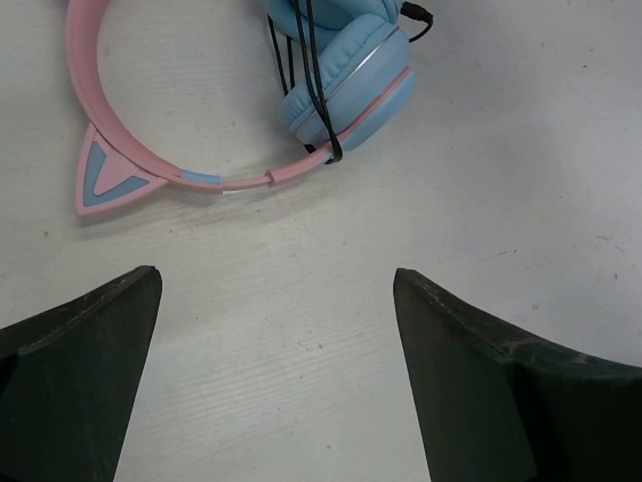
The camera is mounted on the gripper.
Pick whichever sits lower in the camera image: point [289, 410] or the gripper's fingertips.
Point [289, 410] is lower in the camera image.
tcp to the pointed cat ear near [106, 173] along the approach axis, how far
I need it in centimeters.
Depth-wise, along the approach, the pointed cat ear near [106, 173] lies in front of the fingers by 9.7 cm.
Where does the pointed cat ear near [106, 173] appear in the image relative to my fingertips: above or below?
In the image, the pointed cat ear near [106, 173] is above the fingertips.
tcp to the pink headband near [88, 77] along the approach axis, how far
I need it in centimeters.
Depth-wise, along the approach, the pink headband near [88, 77] lies in front of the fingers by 14.2 cm.
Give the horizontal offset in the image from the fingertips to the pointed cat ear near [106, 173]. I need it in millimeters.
I need to move sideways to line up with the pointed cat ear near [106, 173], and the move is 96 mm to the left.
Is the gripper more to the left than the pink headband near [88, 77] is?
Nope.
